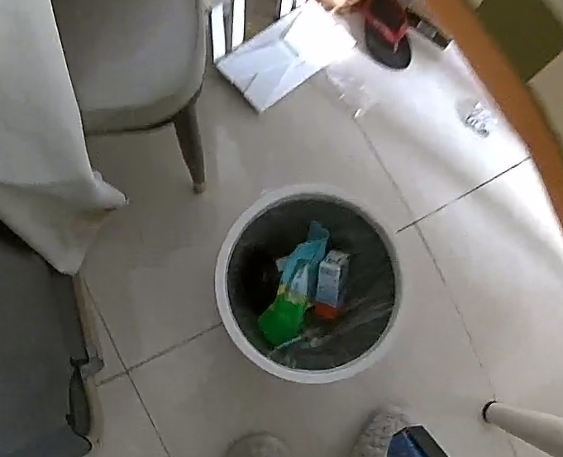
**please estimate depth for the slipper at 386,24**
96.5 cm

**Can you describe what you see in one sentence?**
I'm looking down at a tiled floor with a round bin holding some trash, a chair nearby, and some footwear and other items around it.

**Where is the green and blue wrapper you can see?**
In the round bin

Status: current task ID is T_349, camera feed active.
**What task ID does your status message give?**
T_349

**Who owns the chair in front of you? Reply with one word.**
Unknown

